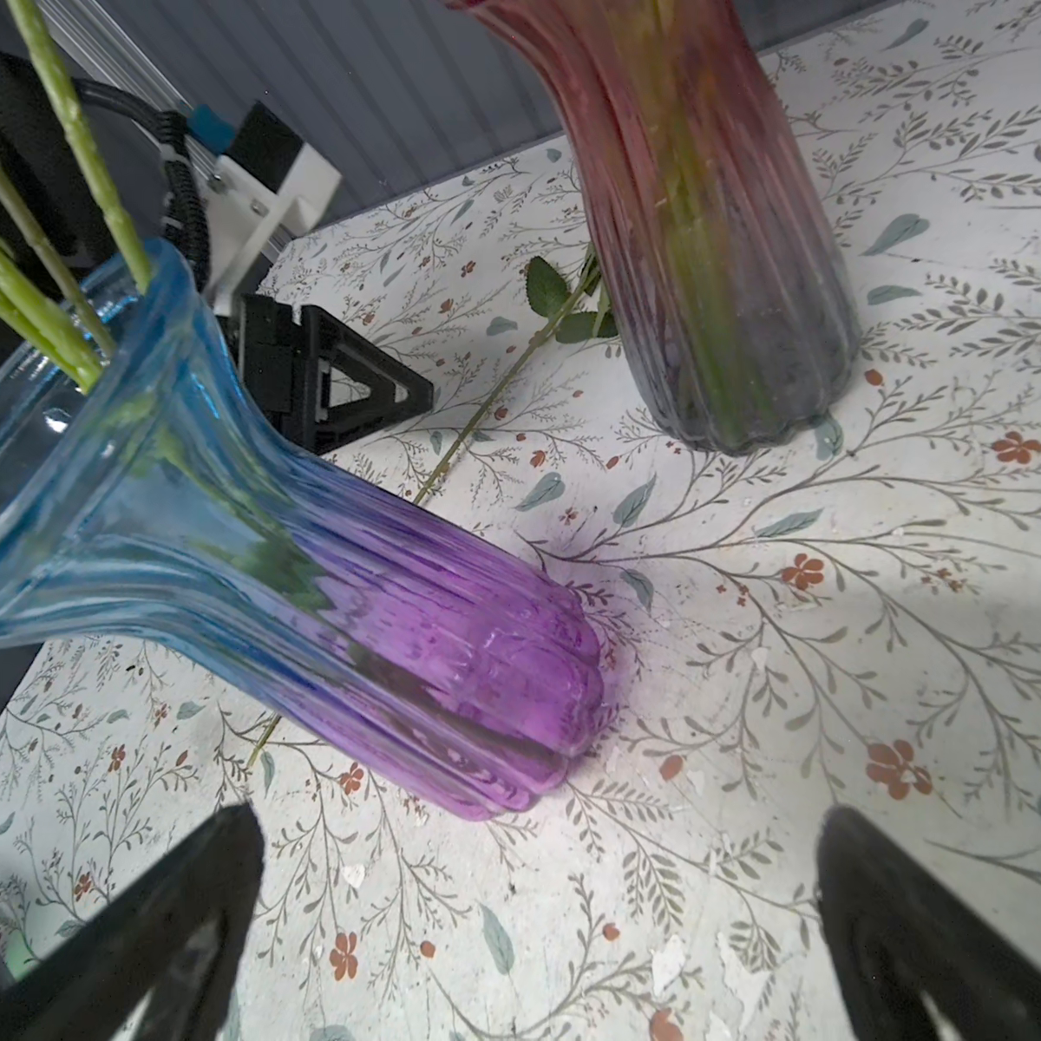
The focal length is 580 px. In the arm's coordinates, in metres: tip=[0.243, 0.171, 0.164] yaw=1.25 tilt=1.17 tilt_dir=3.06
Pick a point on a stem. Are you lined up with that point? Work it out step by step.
Stem: pixel (114, 211)
Where the gripper would land, going straight down: (747, 908)
Gap right in the picture ~ -0.059 m
Gap up in the picture ~ 0.108 m
Picture right, in the arm's axes = (cos(yaw), sin(yaw)) = (cos(1.25), sin(1.25)) = (0.315, 0.949)
Picture up, in the arm's axes = (-sin(yaw), cos(yaw)) = (-0.949, 0.315)
Move = gap right * picture right + gap up * picture up = -0.059 * (0.315, 0.949) + 0.108 * (-0.949, 0.315) = (-0.121, -0.022) m
Goal = tip + move = (0.243, 0.171) + (-0.121, -0.022) = (0.122, 0.149) m
Length of the move = sqrt((-0.121)**2 + (-0.022)**2) = 0.123 m
Lined up (within 0.02 m)? 0.123 >= 0.02, so no
